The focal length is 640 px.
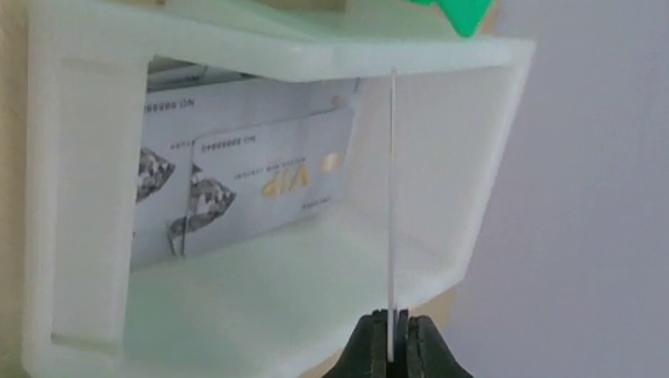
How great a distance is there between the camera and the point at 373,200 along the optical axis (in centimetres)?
30.8

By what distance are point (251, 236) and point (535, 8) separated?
0.211 meters

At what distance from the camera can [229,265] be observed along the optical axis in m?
0.265

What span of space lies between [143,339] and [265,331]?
1.62 inches

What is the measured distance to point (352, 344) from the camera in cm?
11.0

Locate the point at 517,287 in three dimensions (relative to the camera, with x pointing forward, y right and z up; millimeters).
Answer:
(449, 132, -71)

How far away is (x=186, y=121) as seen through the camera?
0.762 feet

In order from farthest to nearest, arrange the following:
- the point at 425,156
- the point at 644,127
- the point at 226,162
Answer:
the point at 644,127 → the point at 425,156 → the point at 226,162

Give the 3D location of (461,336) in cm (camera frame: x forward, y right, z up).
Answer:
(50.9, 10.3, -11.8)

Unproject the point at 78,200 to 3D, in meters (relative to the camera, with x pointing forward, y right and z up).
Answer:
(0.192, -0.073, -0.003)

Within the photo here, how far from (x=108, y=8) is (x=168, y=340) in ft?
0.358

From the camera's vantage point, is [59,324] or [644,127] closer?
[59,324]

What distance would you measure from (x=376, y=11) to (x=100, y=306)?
15.0 cm

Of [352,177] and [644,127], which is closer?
[352,177]

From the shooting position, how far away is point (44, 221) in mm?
195

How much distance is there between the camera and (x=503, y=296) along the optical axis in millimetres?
463

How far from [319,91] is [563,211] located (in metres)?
0.202

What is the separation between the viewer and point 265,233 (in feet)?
0.960

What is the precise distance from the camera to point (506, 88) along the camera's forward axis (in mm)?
257

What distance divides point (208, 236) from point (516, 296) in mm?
267

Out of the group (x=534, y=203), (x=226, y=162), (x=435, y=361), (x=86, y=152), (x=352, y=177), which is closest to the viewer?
(x=435, y=361)

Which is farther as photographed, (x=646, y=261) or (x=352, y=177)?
(x=646, y=261)

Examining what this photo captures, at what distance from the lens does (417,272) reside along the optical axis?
0.284 metres
